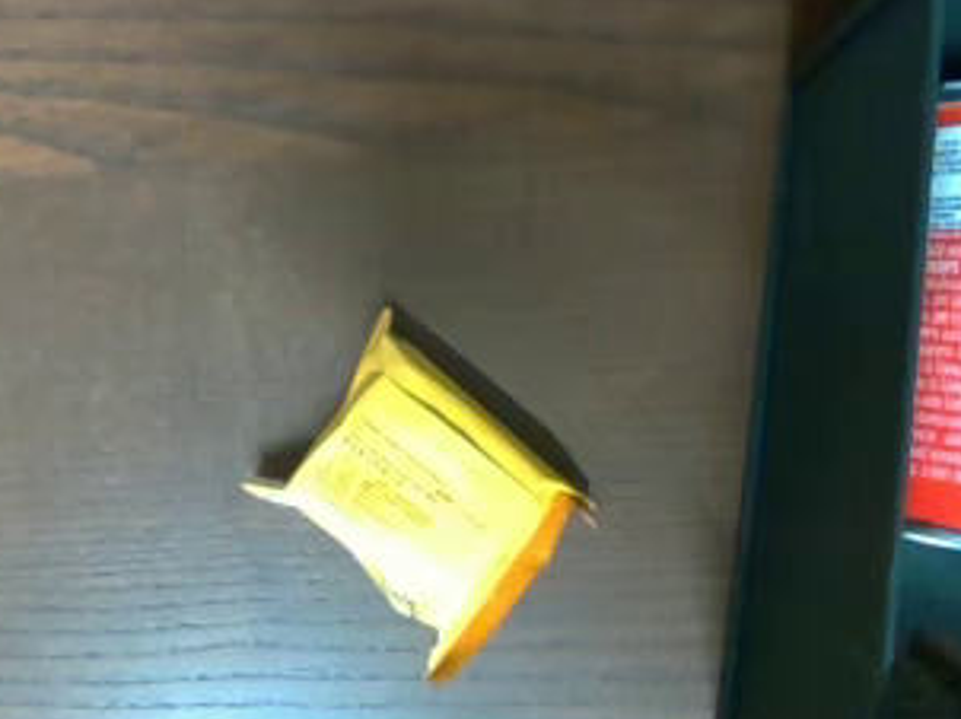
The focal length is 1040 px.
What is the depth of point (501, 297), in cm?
28.5
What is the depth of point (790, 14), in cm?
29.4
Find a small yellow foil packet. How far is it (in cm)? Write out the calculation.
Pixel: (431, 491)
Endpoints: (333, 421), (517, 596)
Span in the image = √((517 - 333)² + (596 - 421)²) = 254 px
Actual span ≈ 6.2 cm
Distance from the camera = focal length × actual span / span in the image = 1040 × 6.2 / 254 = 25.4 cm
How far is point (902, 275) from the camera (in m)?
0.209
